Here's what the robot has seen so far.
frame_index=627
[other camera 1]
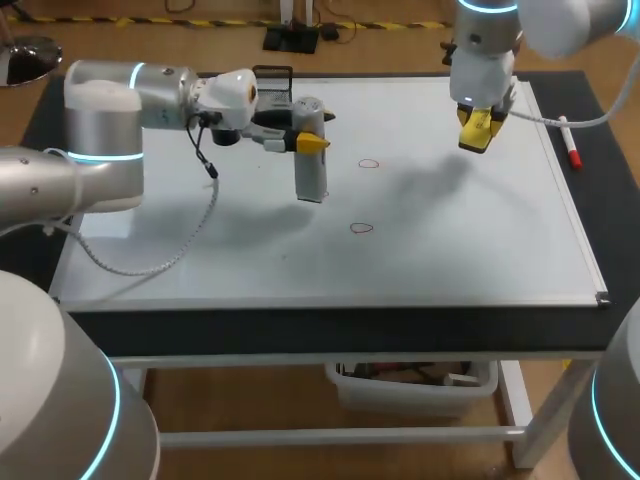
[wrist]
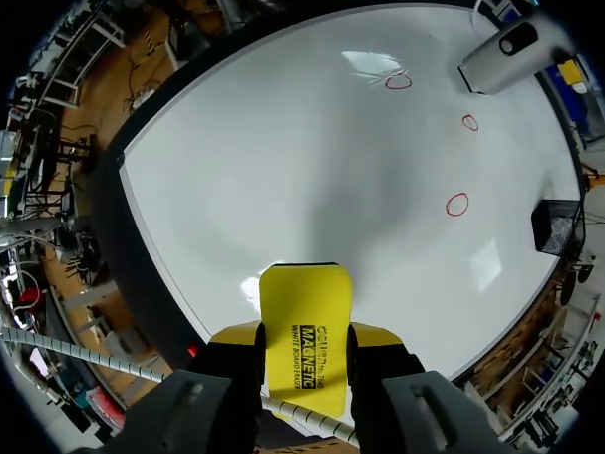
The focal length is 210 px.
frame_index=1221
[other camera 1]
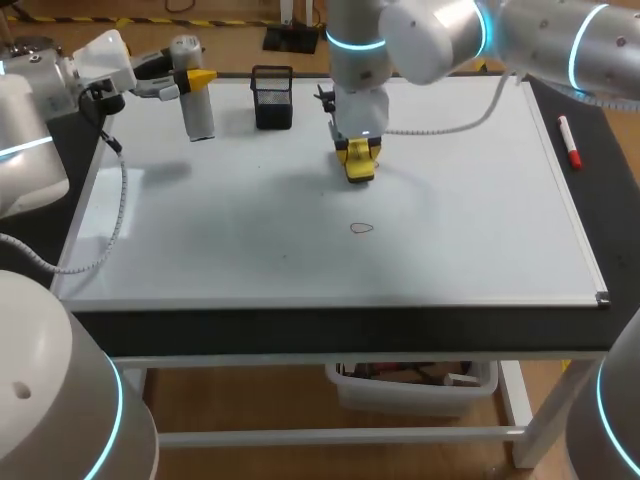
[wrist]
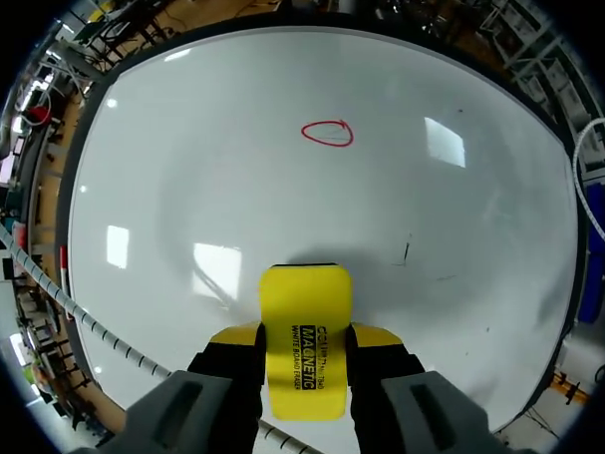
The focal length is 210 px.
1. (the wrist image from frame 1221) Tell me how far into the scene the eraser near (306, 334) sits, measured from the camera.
0.093 meters
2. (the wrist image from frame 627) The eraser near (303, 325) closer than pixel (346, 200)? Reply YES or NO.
YES
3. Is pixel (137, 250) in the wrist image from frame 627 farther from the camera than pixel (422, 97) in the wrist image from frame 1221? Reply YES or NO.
YES
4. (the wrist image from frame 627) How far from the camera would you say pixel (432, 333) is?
0.207 meters
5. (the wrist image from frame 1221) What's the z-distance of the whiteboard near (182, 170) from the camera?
0.158 meters
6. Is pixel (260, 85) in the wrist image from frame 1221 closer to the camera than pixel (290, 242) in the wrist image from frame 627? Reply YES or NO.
YES
